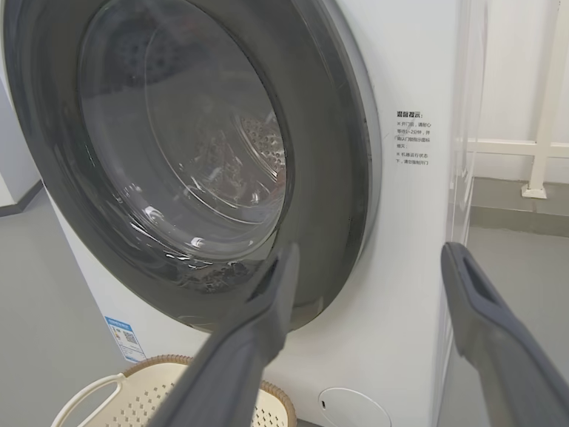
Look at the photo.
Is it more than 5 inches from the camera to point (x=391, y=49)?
Yes.
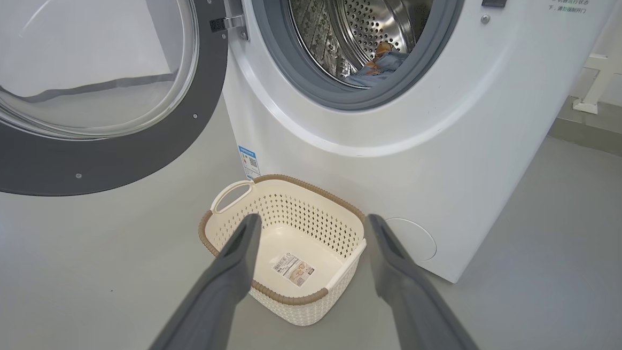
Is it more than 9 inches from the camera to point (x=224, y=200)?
Yes.
